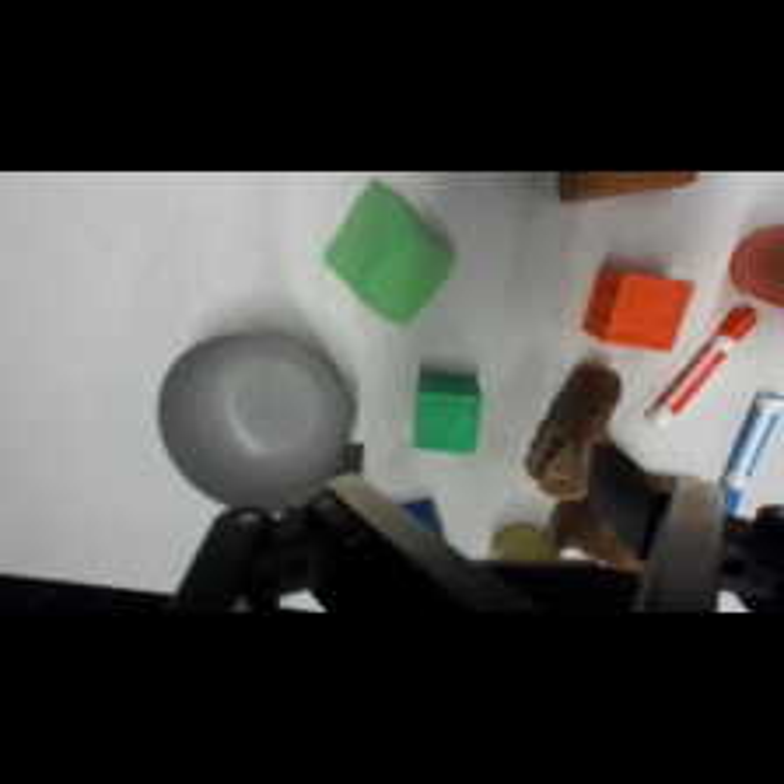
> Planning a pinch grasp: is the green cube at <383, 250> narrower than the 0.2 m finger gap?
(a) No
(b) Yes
(b)
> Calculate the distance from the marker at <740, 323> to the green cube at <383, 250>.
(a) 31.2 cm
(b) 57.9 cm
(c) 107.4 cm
(a)
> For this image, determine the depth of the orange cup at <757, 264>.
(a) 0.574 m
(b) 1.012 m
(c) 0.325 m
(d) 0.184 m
(c)
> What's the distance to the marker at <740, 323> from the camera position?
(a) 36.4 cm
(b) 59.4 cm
(a)
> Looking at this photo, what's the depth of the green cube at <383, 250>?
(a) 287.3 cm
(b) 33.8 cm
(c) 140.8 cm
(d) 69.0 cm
(b)
